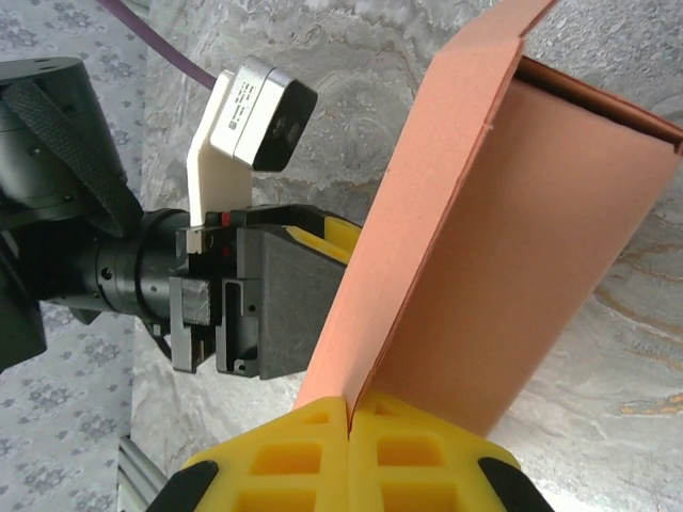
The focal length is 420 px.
Between the surface at (540, 155) and the surface at (63, 333), which is at greater depth?

the surface at (63, 333)

Is the surface at (25, 390) further back in the scene than the surface at (435, 338)? Write 1 for yes and 0 for no.

1

Which of the paper box located at (512, 245) and the surface at (194, 270) is the camera farther from?

the surface at (194, 270)

Between the surface at (80, 265) and the surface at (350, 117), what's closest to the camera?

the surface at (80, 265)

What is the Euclidean distance between the surface at (80, 265) and the paper box located at (512, 245)? A rough figure will do.

20 cm

